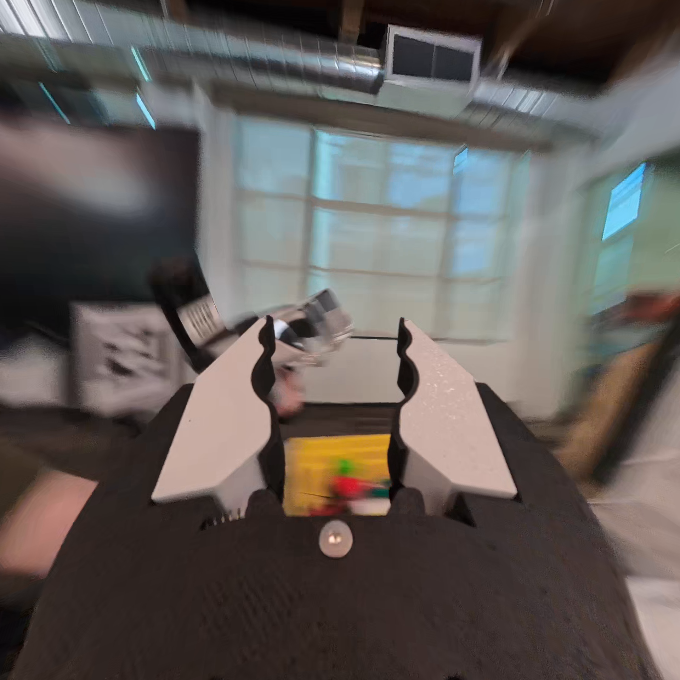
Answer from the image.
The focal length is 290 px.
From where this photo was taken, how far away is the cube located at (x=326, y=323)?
18.1 cm from the camera.
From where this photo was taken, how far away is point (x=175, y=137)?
124.3 cm from the camera.
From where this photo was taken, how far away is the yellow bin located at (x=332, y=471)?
55.4 cm from the camera.
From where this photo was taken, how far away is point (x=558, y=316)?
307.6 cm from the camera.
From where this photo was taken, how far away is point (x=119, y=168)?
121.7 cm from the camera.
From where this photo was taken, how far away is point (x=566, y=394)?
320.6 cm from the camera.
